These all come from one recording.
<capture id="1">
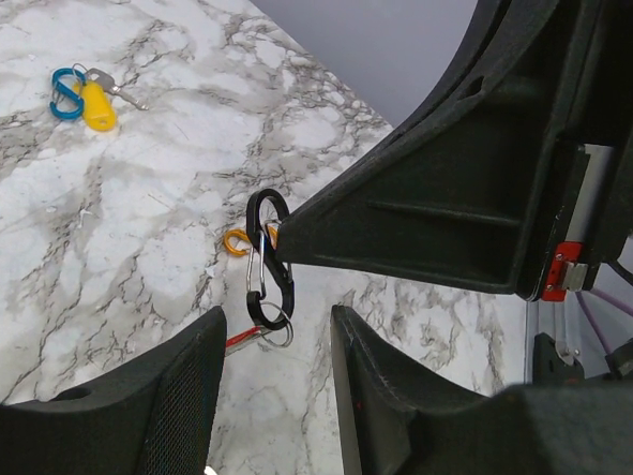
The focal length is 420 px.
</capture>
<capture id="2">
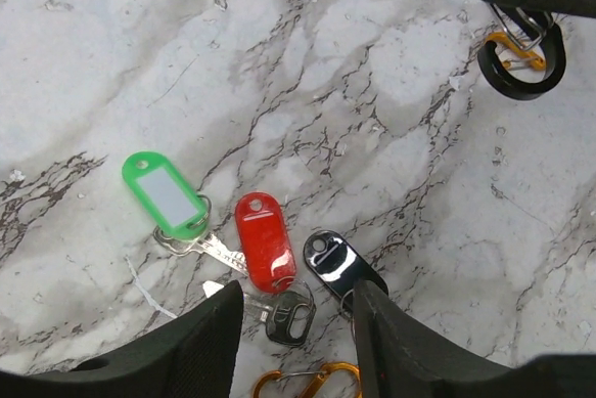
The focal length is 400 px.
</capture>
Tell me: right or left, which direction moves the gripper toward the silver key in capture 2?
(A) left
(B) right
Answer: A
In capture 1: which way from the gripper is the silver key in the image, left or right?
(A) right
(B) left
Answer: B
